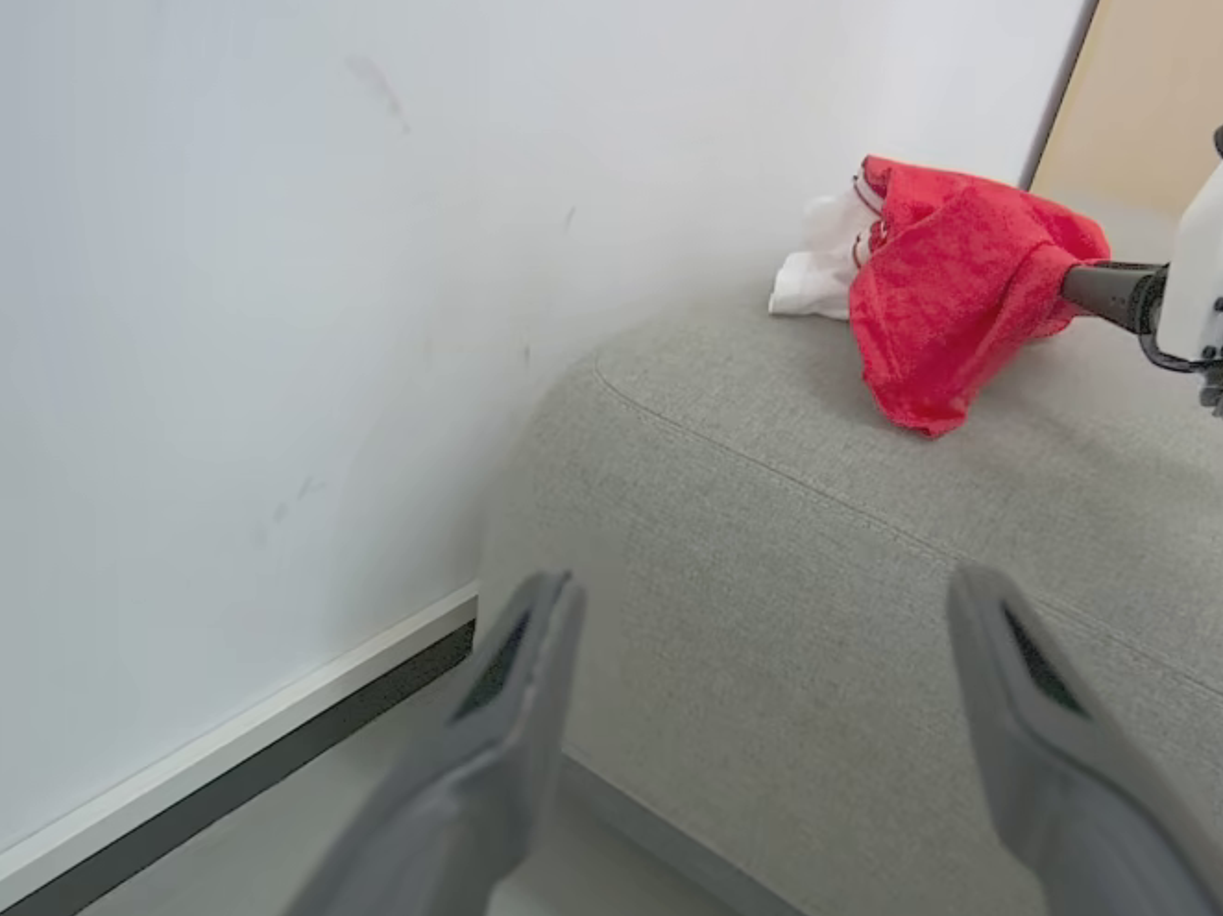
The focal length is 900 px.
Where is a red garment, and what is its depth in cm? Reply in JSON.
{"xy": [943, 285], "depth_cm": 44.2}
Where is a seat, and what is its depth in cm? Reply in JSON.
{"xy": [1220, 654], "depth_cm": 38.1}
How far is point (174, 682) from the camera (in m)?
0.503
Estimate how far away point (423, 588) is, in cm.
66.7
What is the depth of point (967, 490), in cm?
43.1
